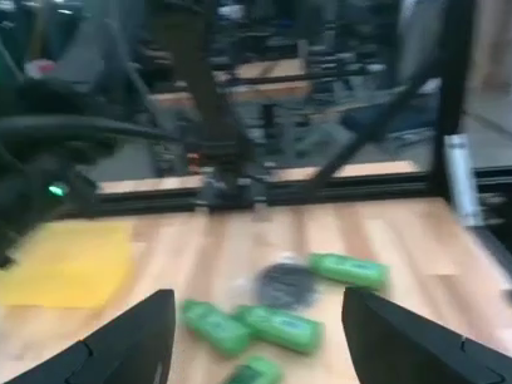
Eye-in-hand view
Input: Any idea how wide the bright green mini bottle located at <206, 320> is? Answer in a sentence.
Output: Edge to edge, the bright green mini bottle located at <206, 320> spans 3.2 centimetres.
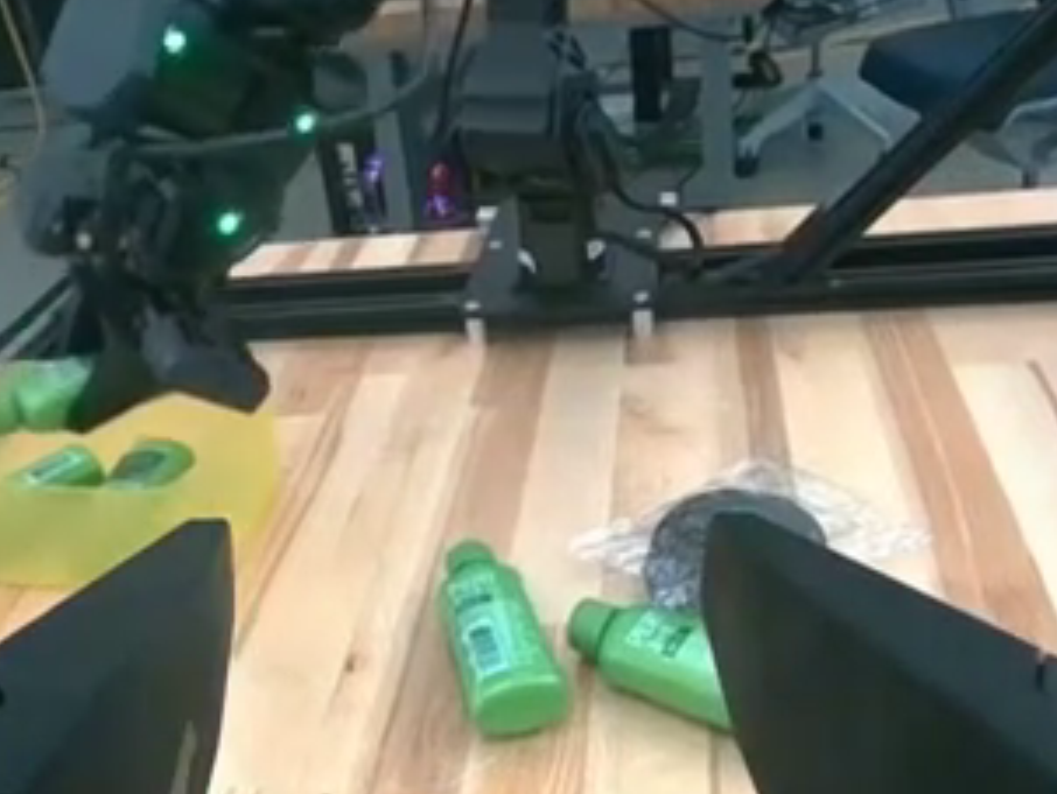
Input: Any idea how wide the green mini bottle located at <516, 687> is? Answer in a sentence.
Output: Edge to edge, the green mini bottle located at <516, 687> spans 3.5 centimetres.
